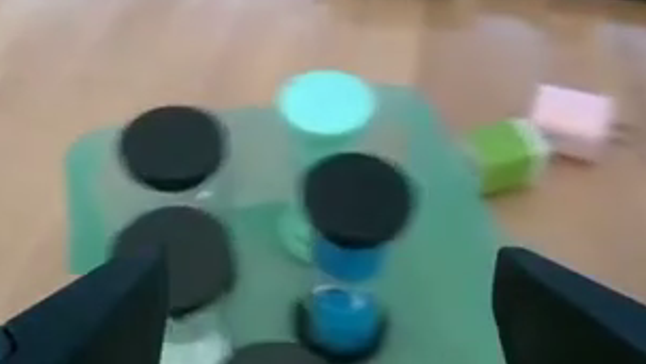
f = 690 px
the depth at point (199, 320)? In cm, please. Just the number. 25.0
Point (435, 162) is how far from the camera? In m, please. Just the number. 0.358
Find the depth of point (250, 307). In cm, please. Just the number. 35.4
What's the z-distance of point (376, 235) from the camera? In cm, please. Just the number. 26.3
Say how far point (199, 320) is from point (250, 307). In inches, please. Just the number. 4.1
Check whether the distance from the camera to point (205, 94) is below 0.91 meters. Yep.
